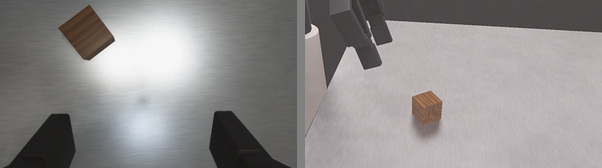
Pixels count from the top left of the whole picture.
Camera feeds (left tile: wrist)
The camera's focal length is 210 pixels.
> Quick check: how far is the point at x=141, y=35 from the cube at x=87, y=33 (meters)? Tell me briefly.
Just about 0.064m.
> For this image, determine the depth of the cube at x=87, y=33. (Unit: meters) Tell me briefly.
Approximately 0.199m.
> Estimate how far the point at x=261, y=134 lies from the point at x=45, y=50 in the physical scene. (Unit: meters) Answer in a sentence.
It's about 0.274m.
> Checking: how far is the point at x=139, y=145 from my camera right now (meters)? Tell me briefly.
0.250m or so.
